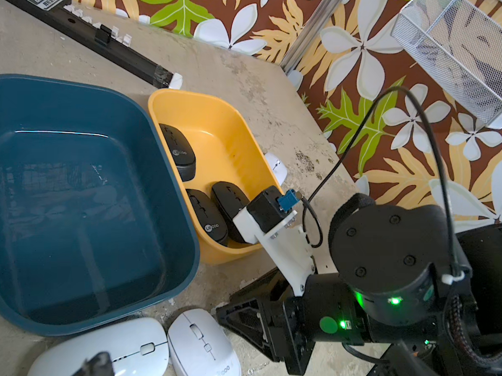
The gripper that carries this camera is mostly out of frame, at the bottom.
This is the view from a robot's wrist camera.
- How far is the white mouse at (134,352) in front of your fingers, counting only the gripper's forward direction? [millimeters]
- Approx. 105 mm
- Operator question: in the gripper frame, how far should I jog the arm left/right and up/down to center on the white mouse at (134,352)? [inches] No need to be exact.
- Left by 4 in and down by 5 in
